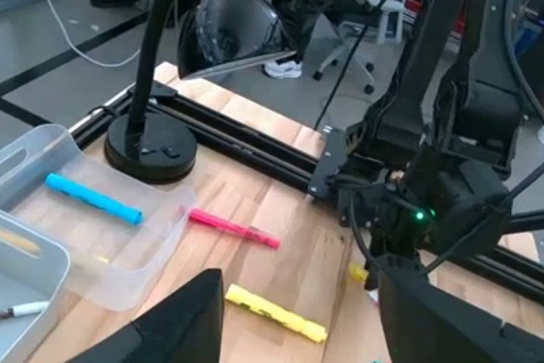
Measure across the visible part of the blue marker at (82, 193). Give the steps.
Actual span ≈ 12.2 cm
Opposite edges: (46, 177), (142, 220)
Span in the image = sqrt((142 - 46)^2 + (220 - 177)^2) = 105 px
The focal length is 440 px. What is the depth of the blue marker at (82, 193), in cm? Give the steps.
Depth = focal length * actual span / span in the image = 440 * 12.2 / 105 = 51.1 cm
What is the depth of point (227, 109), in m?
0.763
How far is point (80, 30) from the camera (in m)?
2.510
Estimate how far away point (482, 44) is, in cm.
41.3
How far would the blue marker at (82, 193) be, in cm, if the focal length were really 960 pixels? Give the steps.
Depth = focal length * actual span / span in the image = 960 * 12.2 / 105 = 111.5 cm
